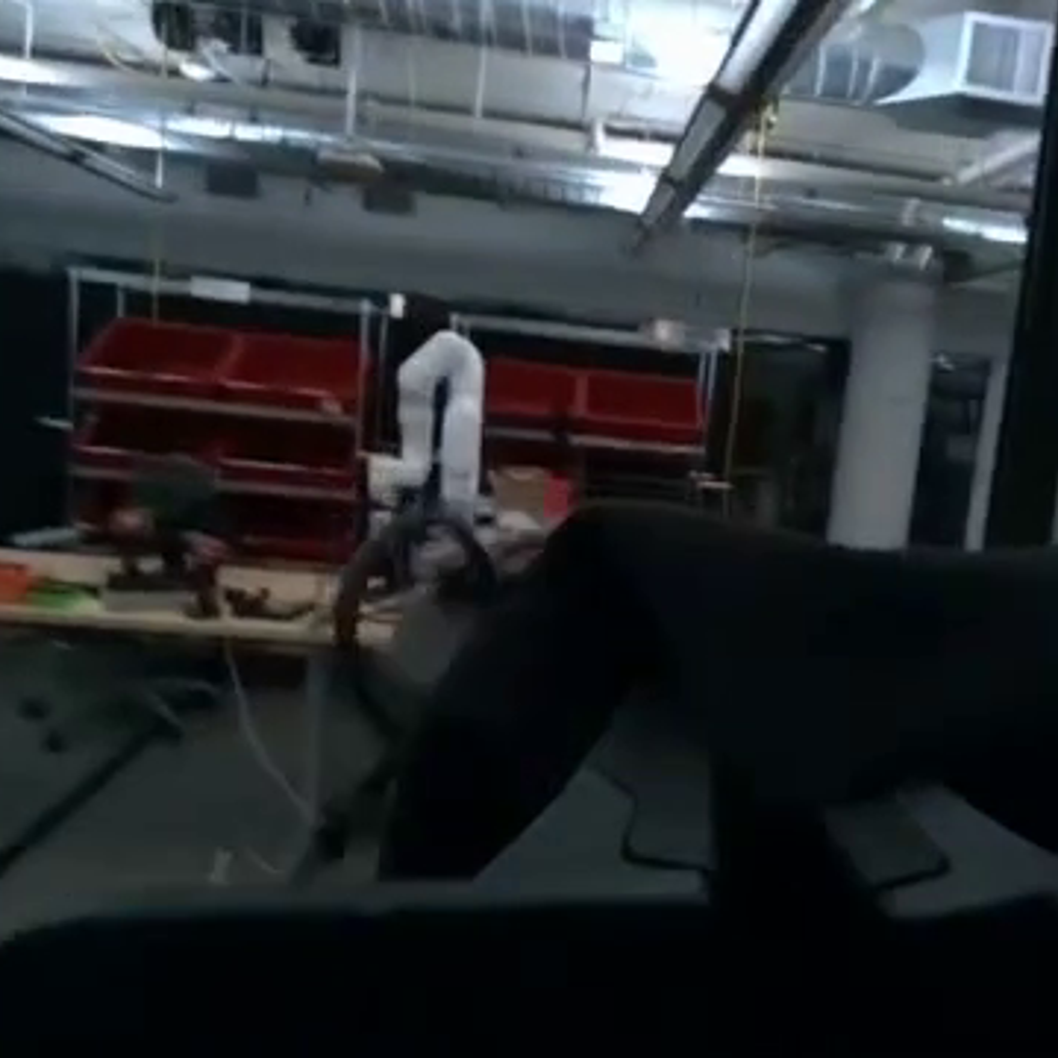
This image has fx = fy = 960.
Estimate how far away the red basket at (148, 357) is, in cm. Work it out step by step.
Actual size ≈ 51.8 cm
Opposite edges: (88, 350), (231, 365)
Size in the image = √((231 − 88)² + (365 − 350)²) = 144 px
Distance = focal length × actual size ÷ size in the image = 960 × 51.8 ÷ 144 = 345.3 cm
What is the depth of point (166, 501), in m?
2.95
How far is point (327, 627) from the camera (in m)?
2.69
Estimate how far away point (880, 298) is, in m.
4.31
